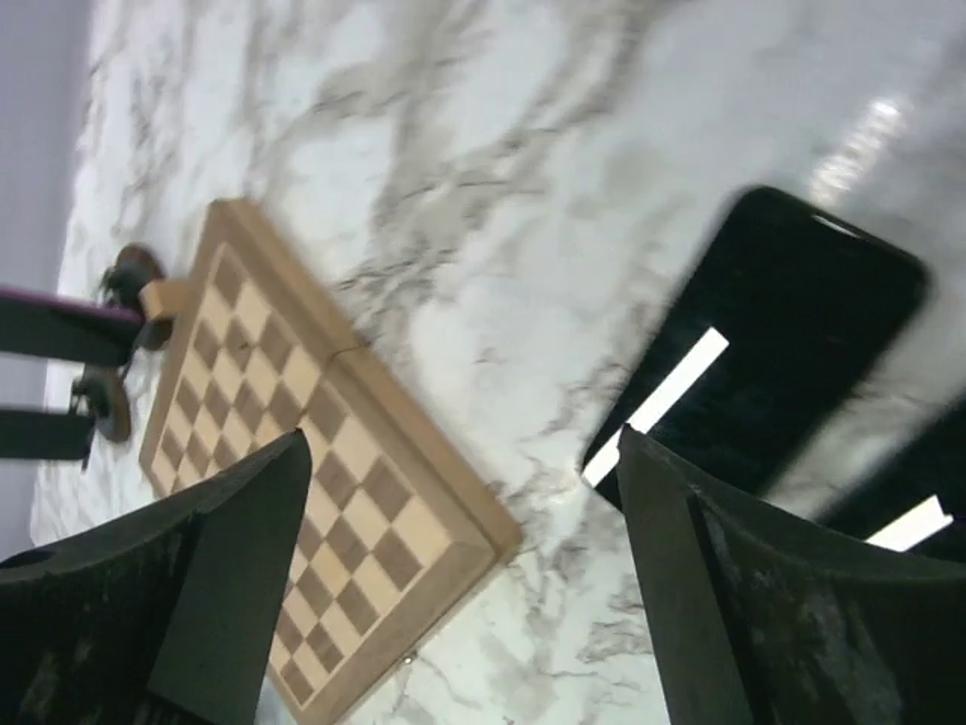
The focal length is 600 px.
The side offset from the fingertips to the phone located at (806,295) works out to 118 mm right.
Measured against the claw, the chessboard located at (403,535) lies left.
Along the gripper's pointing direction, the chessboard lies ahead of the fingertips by 61 mm.
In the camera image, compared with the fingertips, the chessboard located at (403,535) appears lower.
